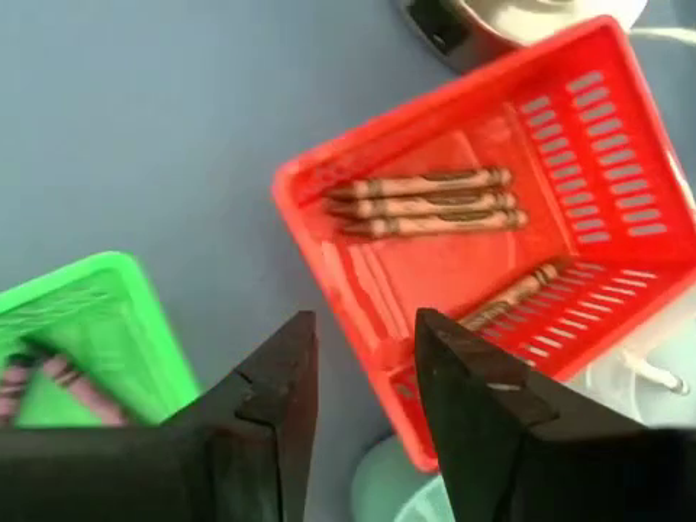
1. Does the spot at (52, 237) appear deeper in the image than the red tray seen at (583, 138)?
No.
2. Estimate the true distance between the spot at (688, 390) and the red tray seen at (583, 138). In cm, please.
15.8
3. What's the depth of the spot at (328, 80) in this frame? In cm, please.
20.7
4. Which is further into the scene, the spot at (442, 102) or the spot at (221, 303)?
spot at (221, 303)
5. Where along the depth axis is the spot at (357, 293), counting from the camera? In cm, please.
20.7
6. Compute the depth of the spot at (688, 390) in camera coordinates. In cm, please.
26.7
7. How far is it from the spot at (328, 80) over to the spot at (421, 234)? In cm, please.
7.9
